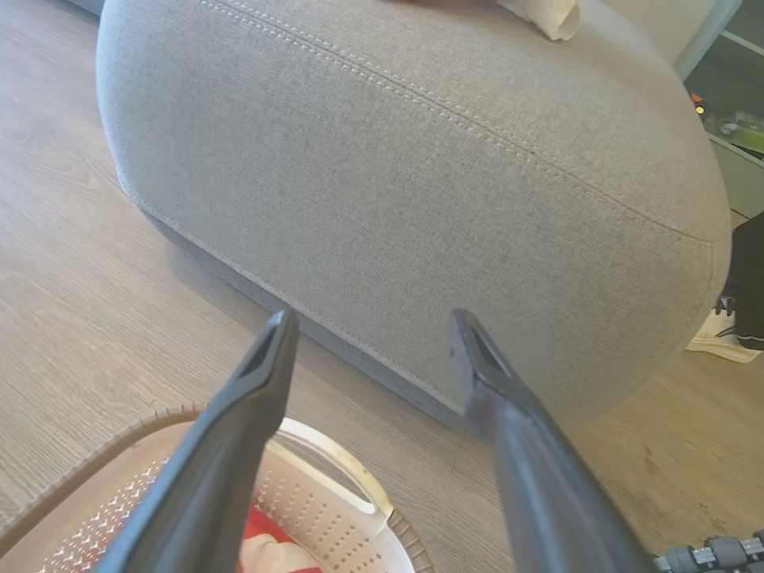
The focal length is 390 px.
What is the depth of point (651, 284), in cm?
24.6
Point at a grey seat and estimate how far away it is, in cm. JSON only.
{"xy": [420, 176], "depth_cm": 26.7}
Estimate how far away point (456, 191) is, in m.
0.262
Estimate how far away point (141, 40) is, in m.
0.311
